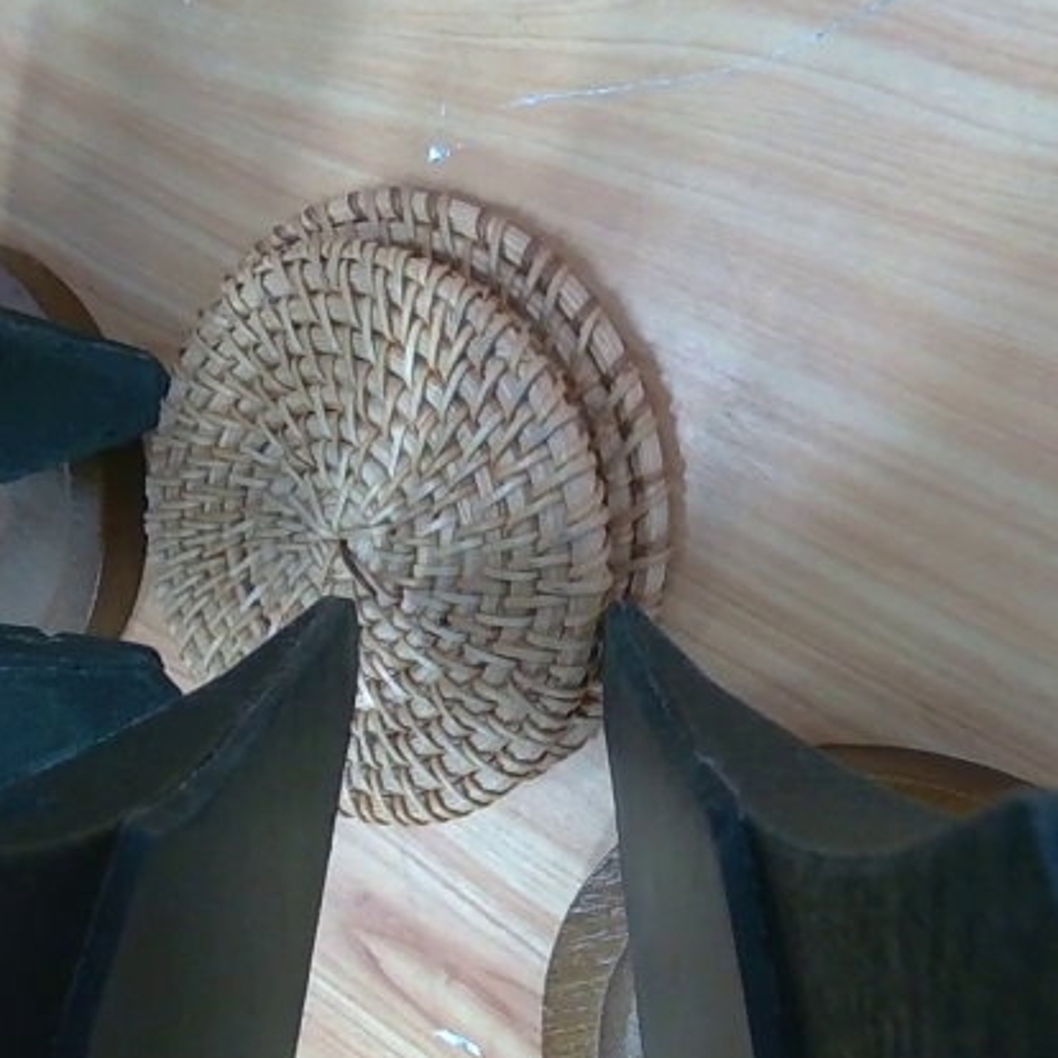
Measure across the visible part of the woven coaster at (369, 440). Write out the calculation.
Physical size ≈ 9.9 cm
Edges: (380, 244), (380, 821)
Size in the image = 821 − 244 = 577 px
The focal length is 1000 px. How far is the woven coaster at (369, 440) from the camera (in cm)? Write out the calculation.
Distance from the camera = focal length × physical size ÷ size in the image = 1000 × 9.9 ÷ 577 = 17.2 cm
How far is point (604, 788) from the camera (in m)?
0.17
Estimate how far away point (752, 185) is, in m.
0.14
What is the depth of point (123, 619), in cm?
21.4
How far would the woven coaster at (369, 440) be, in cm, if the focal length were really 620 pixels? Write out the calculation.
Distance from the camera = focal length × physical size ÷ size in the image = 620 × 9.9 ÷ 577 = 10.6 cm
